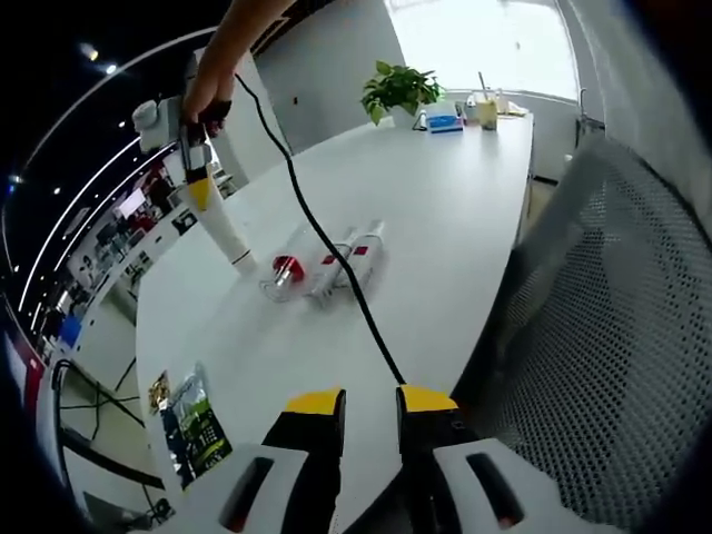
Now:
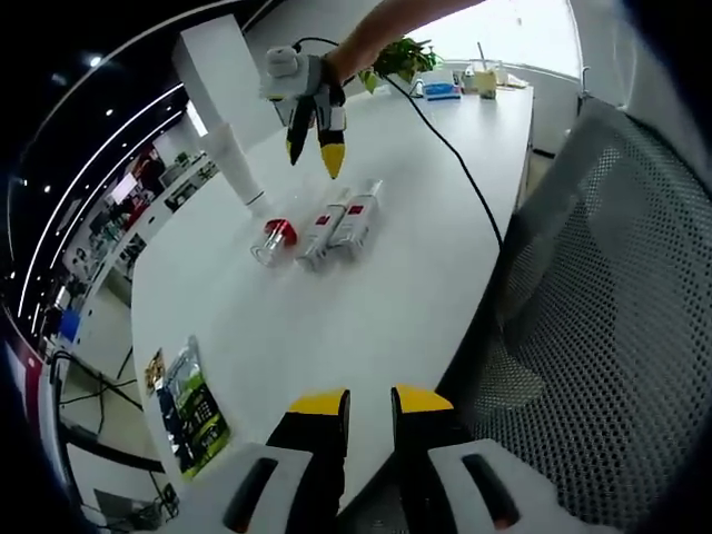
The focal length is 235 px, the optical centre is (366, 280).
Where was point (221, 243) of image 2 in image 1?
[230, 274]
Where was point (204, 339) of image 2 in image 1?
[210, 367]
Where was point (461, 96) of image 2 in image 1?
[463, 127]
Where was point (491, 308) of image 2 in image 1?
[491, 342]
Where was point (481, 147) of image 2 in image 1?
[482, 180]
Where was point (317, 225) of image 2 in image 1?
[324, 264]
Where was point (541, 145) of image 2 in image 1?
[542, 172]
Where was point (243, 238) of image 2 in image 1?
[251, 271]
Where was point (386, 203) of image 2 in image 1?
[390, 242]
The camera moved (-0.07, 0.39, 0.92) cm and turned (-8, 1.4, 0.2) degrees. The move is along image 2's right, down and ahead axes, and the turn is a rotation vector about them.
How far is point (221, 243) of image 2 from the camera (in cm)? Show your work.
Same point in image 1: (230, 274)
Lens distortion: too large to triangulate
Estimated depth ~ 37.5 cm
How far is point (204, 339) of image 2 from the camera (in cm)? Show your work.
Same point in image 1: (210, 367)
Lens distortion: too large to triangulate
Estimated depth ~ 24.1 cm
